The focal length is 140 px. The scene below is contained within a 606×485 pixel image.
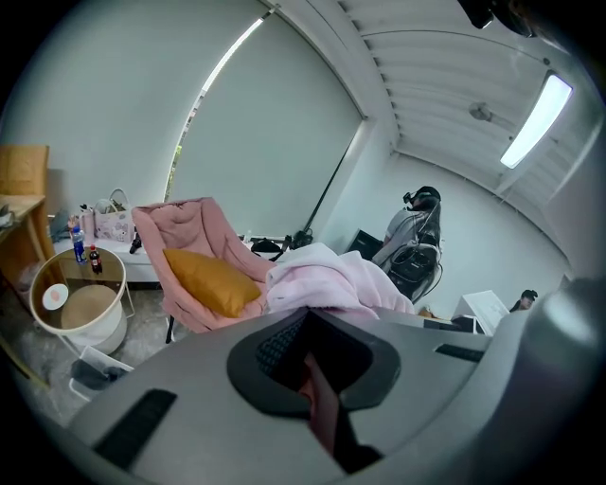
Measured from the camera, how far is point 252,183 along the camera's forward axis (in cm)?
120.5

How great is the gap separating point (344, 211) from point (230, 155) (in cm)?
162.1

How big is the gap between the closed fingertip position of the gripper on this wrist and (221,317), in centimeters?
54.2

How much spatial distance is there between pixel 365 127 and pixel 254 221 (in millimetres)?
1903

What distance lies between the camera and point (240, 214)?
1296 millimetres

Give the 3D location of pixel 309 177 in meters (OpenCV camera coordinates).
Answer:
(0.049, -0.742, 1.616)

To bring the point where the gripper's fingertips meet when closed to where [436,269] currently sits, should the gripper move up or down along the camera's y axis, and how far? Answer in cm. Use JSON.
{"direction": "down", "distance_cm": 11.4}

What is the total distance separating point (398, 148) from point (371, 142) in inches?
34.77

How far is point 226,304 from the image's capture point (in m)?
0.432

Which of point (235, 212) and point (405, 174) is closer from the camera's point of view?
point (235, 212)

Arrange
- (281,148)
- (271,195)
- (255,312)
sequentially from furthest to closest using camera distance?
1. (271,195)
2. (281,148)
3. (255,312)

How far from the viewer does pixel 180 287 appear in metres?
0.425

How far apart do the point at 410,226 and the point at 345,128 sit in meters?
1.524

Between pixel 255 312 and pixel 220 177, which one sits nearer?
pixel 255 312

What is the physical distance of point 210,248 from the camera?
0.850 m

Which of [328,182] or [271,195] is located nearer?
[271,195]

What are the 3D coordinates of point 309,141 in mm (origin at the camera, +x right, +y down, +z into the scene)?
(43, -1030, 1325)

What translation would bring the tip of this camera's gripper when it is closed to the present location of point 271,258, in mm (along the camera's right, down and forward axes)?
(-380, 145, 1441)

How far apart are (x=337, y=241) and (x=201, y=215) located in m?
2.052

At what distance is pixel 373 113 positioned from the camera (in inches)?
55.51

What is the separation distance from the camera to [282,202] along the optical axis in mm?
1564

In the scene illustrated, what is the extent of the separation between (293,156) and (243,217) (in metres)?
0.779

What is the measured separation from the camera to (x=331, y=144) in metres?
1.533

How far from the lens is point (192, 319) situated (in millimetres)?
511

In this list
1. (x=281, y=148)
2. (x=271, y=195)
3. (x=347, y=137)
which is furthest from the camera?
(x=347, y=137)

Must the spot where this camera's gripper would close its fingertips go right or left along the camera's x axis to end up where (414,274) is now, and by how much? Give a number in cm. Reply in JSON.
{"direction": "right", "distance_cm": 62.0}

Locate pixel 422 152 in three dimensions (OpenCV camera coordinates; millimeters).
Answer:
(1961, -1472, 1761)
